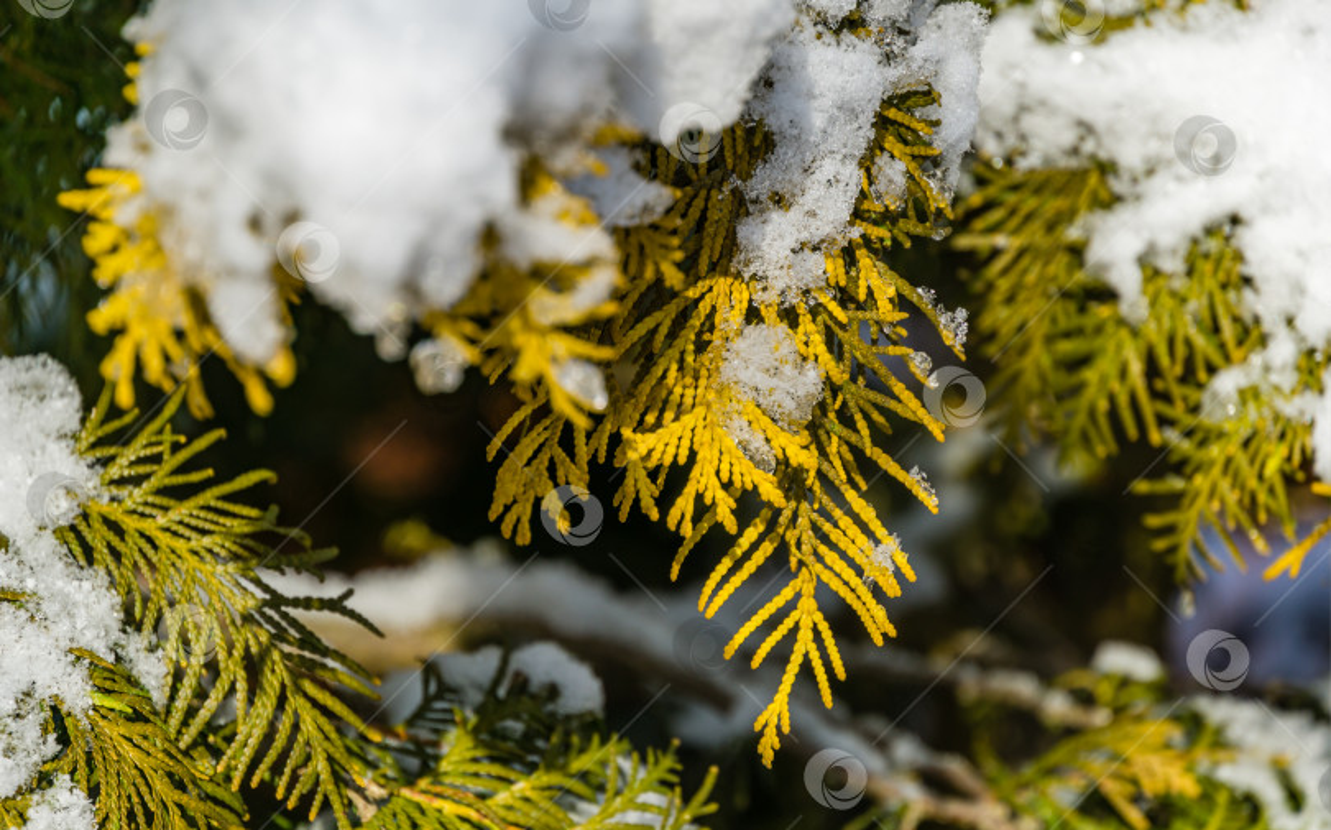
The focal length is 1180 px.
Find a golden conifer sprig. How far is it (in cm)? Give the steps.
Pixel: (709, 408)
Edge pixels: (763, 753), (768, 137)
Span in pixels = √((768 - 763)² + (753 - 137)²) = 616 px
True span ≈ 13.0 cm
Depth = focal length × true span / span in pixels = 1180 × 13.0 / 616 = 24.9 cm
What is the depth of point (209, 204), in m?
0.200
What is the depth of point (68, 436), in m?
0.274
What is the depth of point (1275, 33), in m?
0.319
